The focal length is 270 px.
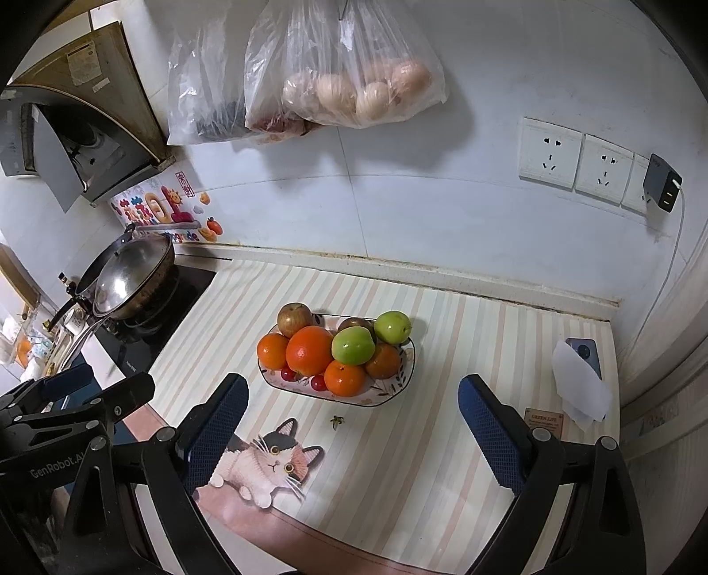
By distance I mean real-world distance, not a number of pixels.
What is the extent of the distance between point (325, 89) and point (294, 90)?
3.8 centimetres

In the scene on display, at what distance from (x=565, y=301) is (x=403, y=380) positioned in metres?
0.351

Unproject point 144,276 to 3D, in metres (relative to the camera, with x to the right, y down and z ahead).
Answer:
(-0.508, -0.059, 0.524)

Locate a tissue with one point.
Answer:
[582, 381]

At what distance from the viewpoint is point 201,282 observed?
0.701 metres

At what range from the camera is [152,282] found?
539mm

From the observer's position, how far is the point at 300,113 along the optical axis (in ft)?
0.877

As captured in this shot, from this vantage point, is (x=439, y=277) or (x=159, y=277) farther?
(x=159, y=277)

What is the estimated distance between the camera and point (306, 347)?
1.346ft

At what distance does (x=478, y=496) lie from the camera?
0.905 ft

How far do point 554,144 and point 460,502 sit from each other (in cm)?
49.1

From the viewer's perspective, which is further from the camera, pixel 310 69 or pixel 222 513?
pixel 222 513

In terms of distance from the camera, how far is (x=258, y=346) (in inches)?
17.37

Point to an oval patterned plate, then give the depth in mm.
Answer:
(387, 394), 391 mm

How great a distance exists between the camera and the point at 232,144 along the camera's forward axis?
432 millimetres

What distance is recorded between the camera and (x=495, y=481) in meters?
0.283

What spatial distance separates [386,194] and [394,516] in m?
0.488

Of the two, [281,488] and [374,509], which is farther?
[281,488]

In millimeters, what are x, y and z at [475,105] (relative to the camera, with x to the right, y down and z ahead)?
(154, -243, 252)
